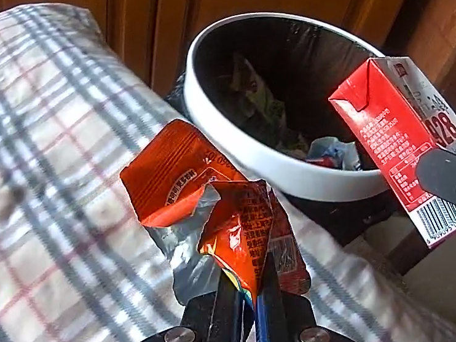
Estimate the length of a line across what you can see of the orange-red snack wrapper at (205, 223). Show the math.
True span: about 4.3 cm
Endpoints: (158, 246), (272, 191)
Span in pixels = sqrt((272 - 158)^2 + (246 - 191)^2) = 127 px
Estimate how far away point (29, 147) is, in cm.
22.5
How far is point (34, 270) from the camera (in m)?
0.17
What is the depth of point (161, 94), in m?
0.85
